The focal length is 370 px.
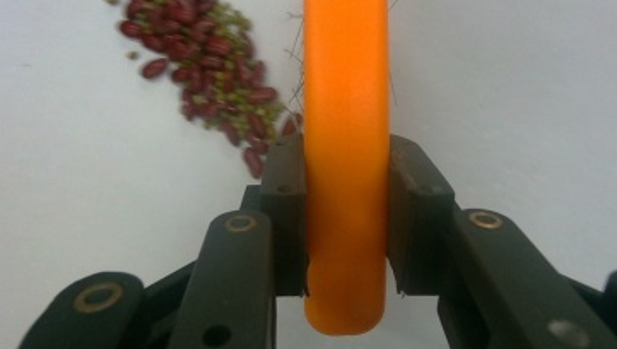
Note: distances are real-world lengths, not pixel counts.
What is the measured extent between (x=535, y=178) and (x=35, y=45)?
27.3 cm

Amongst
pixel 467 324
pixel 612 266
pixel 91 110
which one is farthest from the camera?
pixel 91 110

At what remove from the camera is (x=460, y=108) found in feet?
0.553

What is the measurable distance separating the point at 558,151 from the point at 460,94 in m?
0.048

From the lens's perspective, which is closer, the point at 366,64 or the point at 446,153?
the point at 366,64

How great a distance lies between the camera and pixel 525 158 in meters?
0.163

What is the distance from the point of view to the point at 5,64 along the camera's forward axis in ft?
0.709

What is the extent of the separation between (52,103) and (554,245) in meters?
0.265

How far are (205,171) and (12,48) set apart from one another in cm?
14.2

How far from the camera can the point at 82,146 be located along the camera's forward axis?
0.670 ft

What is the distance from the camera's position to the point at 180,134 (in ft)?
0.634

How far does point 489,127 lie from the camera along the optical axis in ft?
0.545

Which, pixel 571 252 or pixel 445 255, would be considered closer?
pixel 445 255

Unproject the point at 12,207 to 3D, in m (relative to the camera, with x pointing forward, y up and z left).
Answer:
(0.211, -0.019, 0.167)

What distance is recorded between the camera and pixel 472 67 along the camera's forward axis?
0.551ft

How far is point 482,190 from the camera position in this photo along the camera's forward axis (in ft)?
0.544

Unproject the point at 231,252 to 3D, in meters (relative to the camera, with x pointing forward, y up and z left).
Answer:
(0.063, -0.013, 0.013)

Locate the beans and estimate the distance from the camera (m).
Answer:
(200,52), 0.191 m
